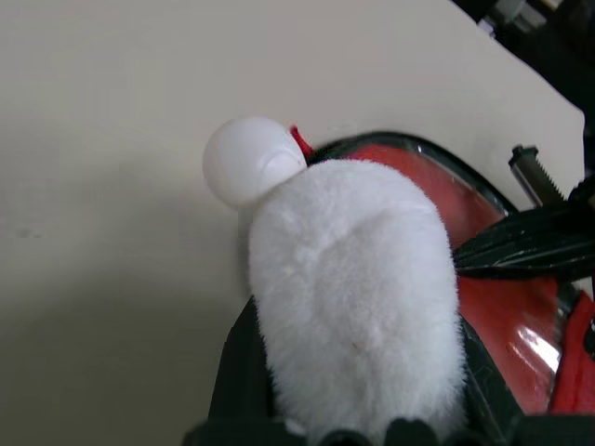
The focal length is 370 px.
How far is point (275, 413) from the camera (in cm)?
6.3
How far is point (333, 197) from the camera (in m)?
0.069
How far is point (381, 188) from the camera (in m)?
0.070
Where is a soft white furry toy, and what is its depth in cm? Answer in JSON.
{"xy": [358, 297], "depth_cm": 6.1}
